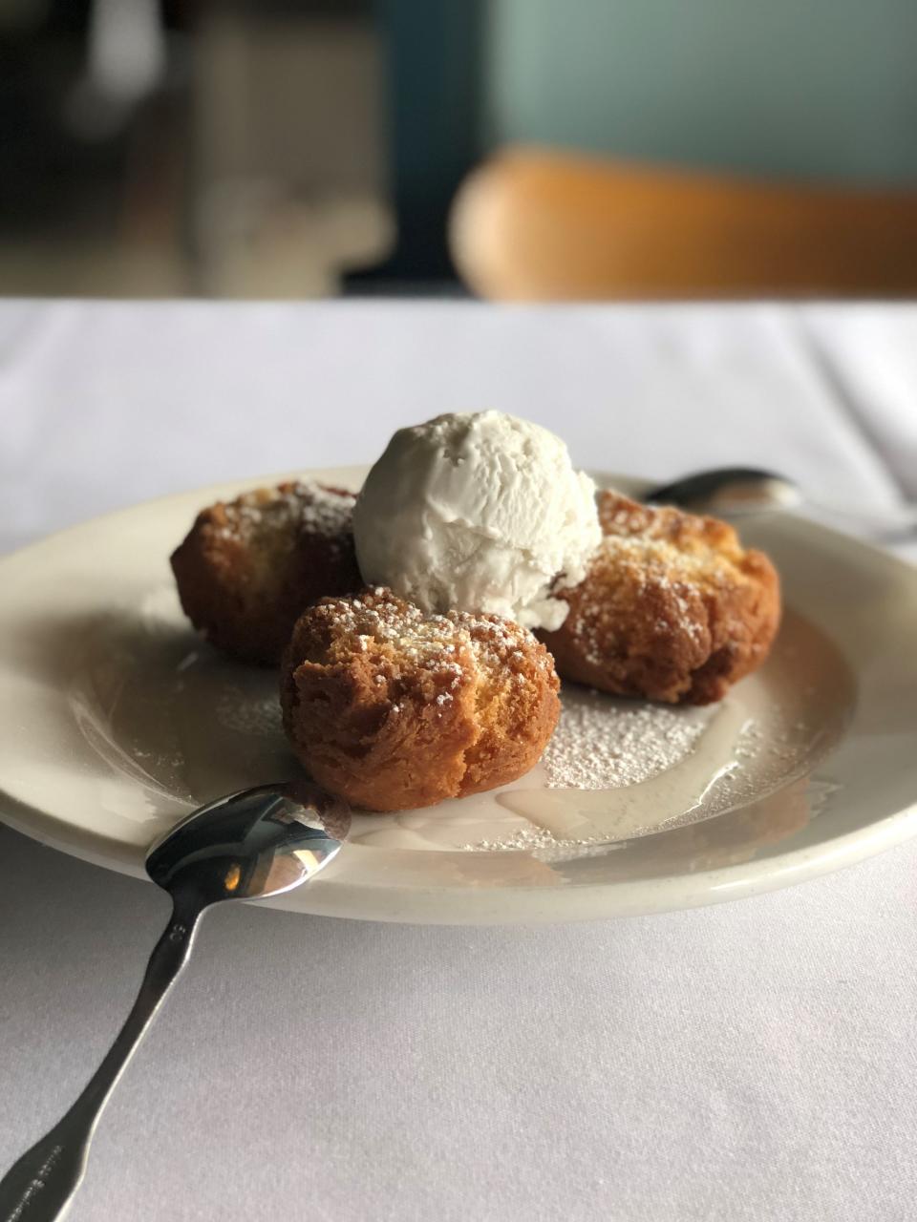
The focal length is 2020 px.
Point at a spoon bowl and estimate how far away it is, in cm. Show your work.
Pixel: (251, 845)
Opposite edges: (148, 874), (349, 812)
Size in pixels = √((349 - 148)² + (874 - 812)²) = 210 px
Actual size ≈ 3.9 cm
Distance = focal length · actual size / size in pixels = 2020 · 3.9 / 210 = 37.5 cm
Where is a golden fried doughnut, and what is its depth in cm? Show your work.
Pixel: (415, 701)
Opposite edges: (280, 688), (557, 712)
Size in pixels = √((557 - 280)² + (712 - 688)²) = 278 px
Actual size ≈ 5.7 cm
Distance = focal length · actual size / size in pixels = 2020 · 5.7 / 278 = 41.4 cm
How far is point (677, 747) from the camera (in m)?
0.45
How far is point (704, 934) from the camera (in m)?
0.40
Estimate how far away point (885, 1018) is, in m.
0.37
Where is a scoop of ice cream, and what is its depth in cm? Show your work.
Pixel: (476, 517)
Opposite edges: (358, 502), (601, 535)
Size in pixels = √((601 - 358)² + (535 - 502)²) = 245 px
Actual size ≈ 5.5 cm
Distance = focal length · actual size / size in pixels = 2020 · 5.5 / 245 = 45.3 cm
